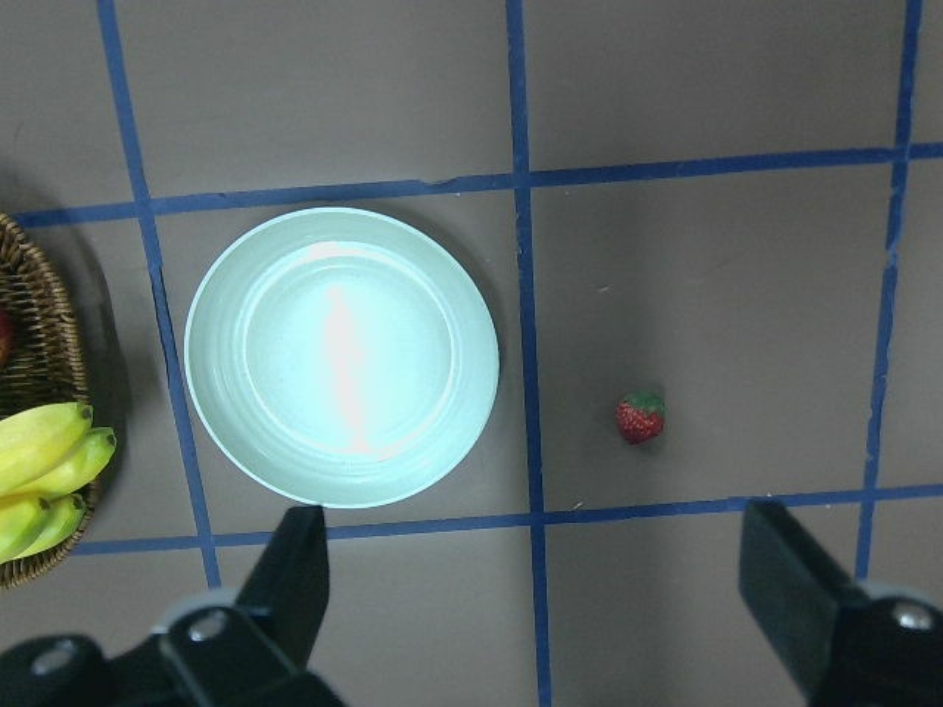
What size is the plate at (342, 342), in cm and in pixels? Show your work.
Actual size: about 19.7 cm
Edges: (184, 357), (497, 357)
Apparent size = 497 - 184 = 313 px
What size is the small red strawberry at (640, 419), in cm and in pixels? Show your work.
Actual size: about 3.3 cm
Edges: (640, 392), (640, 442)
Apparent size = 442 - 392 = 50 px
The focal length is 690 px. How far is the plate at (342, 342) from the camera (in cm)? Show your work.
Distance = focal length * actual size / apparent size = 690 * 19.7 / 313 = 43.4 cm
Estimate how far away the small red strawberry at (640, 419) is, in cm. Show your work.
Distance = focal length * actual size / apparent size = 690 * 3.3 / 50 = 45.5 cm
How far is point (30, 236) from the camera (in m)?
0.436
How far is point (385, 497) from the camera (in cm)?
46.0
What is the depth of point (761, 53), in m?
0.415
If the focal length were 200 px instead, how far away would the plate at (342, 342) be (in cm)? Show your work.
Distance = focal length * actual size / apparent size = 200 * 19.7 / 313 = 12.6 cm
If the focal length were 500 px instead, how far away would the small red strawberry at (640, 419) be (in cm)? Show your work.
Distance = focal length * actual size / apparent size = 500 * 3.3 / 50 = 33.0 cm
